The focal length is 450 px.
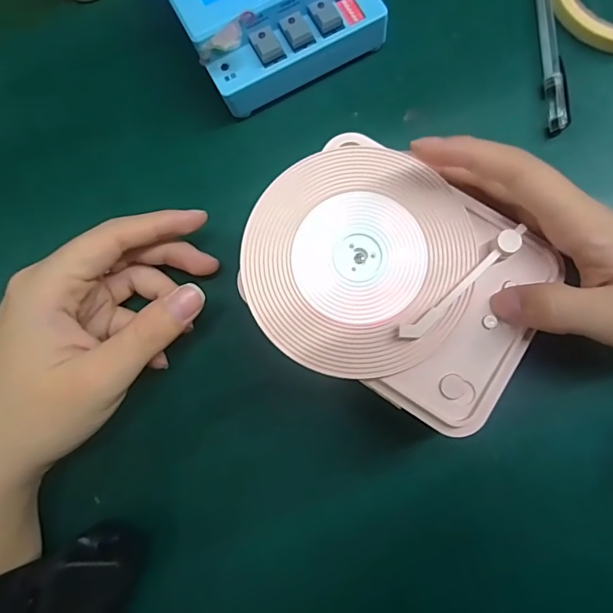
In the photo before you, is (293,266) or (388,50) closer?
(293,266)

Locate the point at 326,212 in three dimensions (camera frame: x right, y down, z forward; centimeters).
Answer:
(1.0, -4.2, 19.5)

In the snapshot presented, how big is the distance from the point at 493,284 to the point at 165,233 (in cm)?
15.4

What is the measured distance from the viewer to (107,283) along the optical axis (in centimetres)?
23.5

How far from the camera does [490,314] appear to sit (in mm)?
189

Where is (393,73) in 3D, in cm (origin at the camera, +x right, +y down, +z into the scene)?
(5.2, -13.9, 24.9)

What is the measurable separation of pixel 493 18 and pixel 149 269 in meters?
0.24

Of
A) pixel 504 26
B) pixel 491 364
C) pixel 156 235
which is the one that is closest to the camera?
pixel 491 364

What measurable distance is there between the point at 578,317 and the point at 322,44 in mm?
187

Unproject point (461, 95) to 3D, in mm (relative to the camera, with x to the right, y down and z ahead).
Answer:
(90, -123, 240)

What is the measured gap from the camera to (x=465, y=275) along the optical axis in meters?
0.19

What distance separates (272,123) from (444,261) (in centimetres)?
14.3

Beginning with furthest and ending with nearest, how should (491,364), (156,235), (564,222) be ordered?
(156,235)
(491,364)
(564,222)

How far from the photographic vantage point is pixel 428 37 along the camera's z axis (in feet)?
0.81

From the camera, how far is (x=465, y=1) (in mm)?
245

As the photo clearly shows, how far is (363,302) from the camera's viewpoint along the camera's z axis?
7.50 inches

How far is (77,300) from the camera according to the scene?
20.5 cm

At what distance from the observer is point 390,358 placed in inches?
7.41

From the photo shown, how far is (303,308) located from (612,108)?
21.0 cm

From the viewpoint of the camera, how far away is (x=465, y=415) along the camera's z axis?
0.19 metres

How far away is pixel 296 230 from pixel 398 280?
1.98 inches

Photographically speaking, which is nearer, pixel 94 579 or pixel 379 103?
pixel 94 579

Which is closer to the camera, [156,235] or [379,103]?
[156,235]
